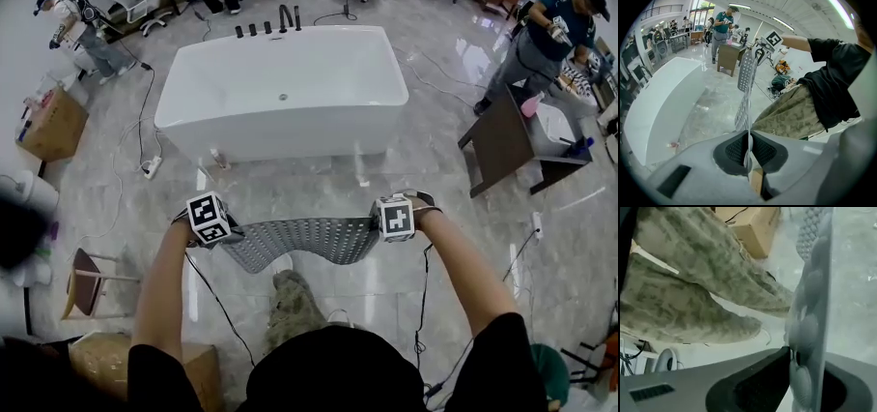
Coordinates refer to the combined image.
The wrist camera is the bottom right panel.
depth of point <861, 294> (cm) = 82.1
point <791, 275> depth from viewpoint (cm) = 114.6
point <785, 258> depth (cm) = 123.1
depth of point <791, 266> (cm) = 117.4
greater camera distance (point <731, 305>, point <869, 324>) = point <731, 305>
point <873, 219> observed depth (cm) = 91.2
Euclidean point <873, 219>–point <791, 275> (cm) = 137.7
